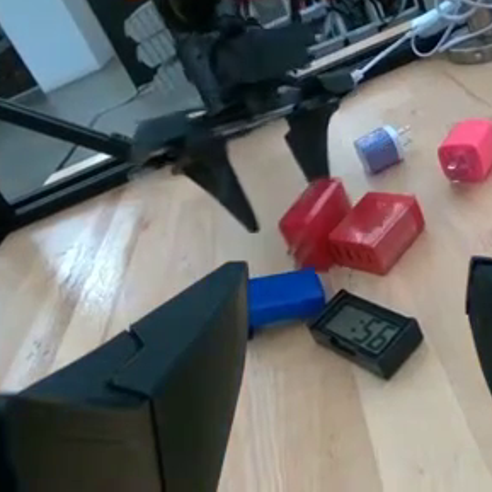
How wide does the hand have to open to take the red block at (378, 228)?
A: 3.5 centimetres
B: 6.6 centimetres
=> B: 6.6 centimetres
Next, the distance between the red block at (378, 228) and the dark blue block at (285, 295).
A: 7.7 centimetres
B: 4.2 centimetres
C: 2.3 centimetres
=> A: 7.7 centimetres
